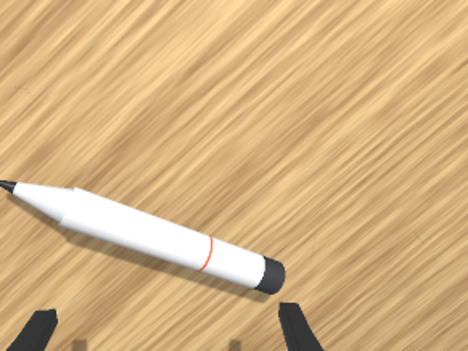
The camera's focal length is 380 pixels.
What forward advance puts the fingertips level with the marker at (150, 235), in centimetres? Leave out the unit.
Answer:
3.5
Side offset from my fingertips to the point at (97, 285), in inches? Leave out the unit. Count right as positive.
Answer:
-1.4
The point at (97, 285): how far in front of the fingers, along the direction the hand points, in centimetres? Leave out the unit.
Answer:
4.6
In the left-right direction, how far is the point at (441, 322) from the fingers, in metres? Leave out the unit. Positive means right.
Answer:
0.146
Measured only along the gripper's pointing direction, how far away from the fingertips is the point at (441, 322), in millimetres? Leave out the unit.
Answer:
80
